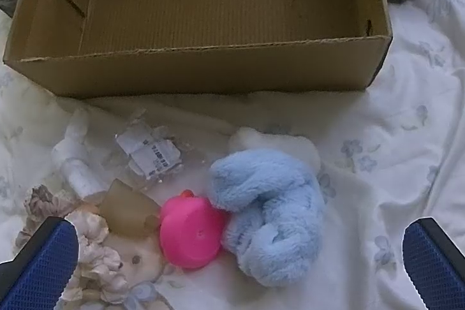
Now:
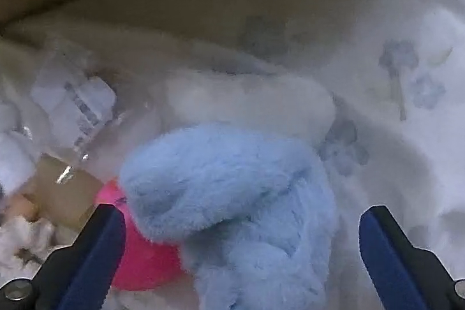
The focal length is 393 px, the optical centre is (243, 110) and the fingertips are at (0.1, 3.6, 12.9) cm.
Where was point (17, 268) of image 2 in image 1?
[84, 243]
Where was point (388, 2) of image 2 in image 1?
[347, 122]
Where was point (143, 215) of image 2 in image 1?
[224, 189]
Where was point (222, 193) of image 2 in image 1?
[274, 175]
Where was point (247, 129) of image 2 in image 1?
[284, 152]
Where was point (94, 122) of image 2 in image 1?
[164, 165]
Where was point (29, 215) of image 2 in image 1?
[97, 214]
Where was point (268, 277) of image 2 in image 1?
[298, 217]
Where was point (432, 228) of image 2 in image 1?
[374, 219]
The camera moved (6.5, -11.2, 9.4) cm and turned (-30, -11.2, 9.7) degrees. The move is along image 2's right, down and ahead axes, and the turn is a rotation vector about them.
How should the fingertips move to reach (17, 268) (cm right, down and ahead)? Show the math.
In image 1: (84, 243)
Lens distortion: large, but it mostly cancels out here
Corrected for the turn = (84, 243) rotated by (30, 11.2, -9.7) degrees = (179, 47)
Disparity in y = 47 − 268 = -221 px
Pixels from centre = 47 − 110 = -63 px
Depth = (focal length × move down − pixels from centre × move ahead) / disparity = (393 × (-11.2) − (-63) × 9.4) / (-221) = (-4401.6 − (-592.2)) / (-221) = -3809.4 / (-221) = 17.2 cm
Right of the camera ≈ -12.0 cm
Down from the camera ≈ 8.4 cm
From the fingertips = (right, down, depth) − fingertips = (-12.0, 8.4, 17.2) − (0.1, 3.6, 12.9) = (-12.1, 4.8, 4.3) cm
Would closing now pinch that exact spot? no
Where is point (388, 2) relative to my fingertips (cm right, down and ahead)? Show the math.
In image 1: (347, 122)
Lens distortion: large, but it mostly cancels out here
Corrected for the turn = (347, 122) rotated by (30, 11.2, -9.7) degrees = (441, -141)
Disparity in y = -141 − 2 = -143 px
Pixels from centre = -141 − 110 = -251 px
Depth = (focal length × move down − pixels from centre × move ahead) / disparity = (393 × (-11.2) − (-251) × 9.4) / (-143) = (-4401.6 − (-2359.4)) / (-143) = -2042.2 / (-143) = 14.3 cm
Right of the camera ≈ 5.7 cm
Down from the camera ≈ -4.2 cm
From the fingertips = (right, down, depth) − fingertips = (5.7, -4.2, 14.3) − (0.1, 3.6, 12.9) = (5.6, -7.8, 1.4) cm
Would closing now pinch that exact spot? no
